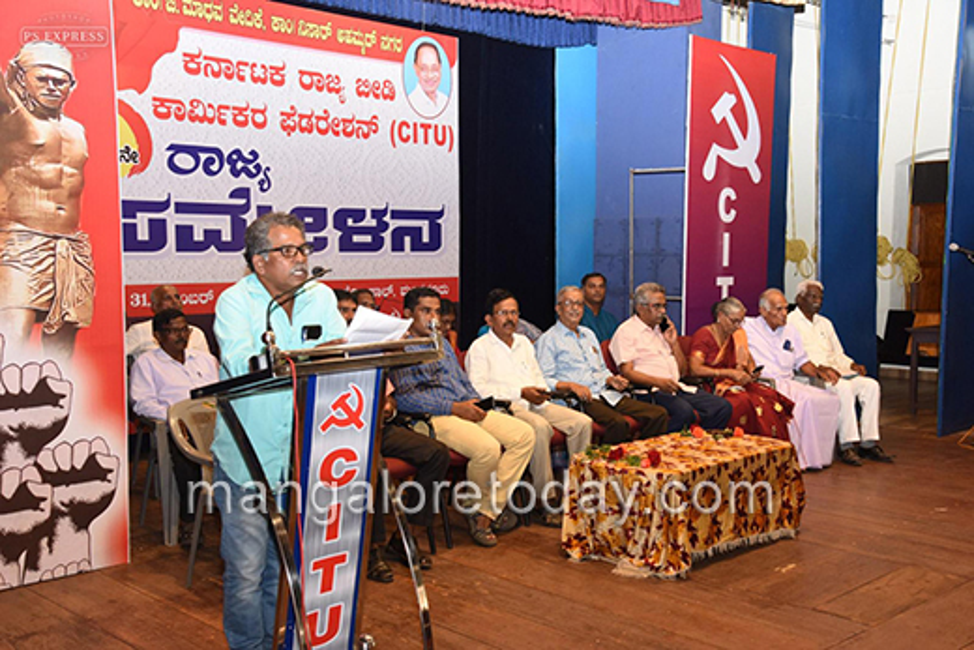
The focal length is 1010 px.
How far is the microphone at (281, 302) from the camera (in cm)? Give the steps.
Edge pixels: (328, 267), (265, 366)
Physical size across the line of sight ≈ 26.9 cm
Apparent size = √((328 - 265)² + (366 - 267)²) = 117 px
Depth = focal length · physical size / apparent size = 1010 · 26.9 / 117 = 232.2 cm
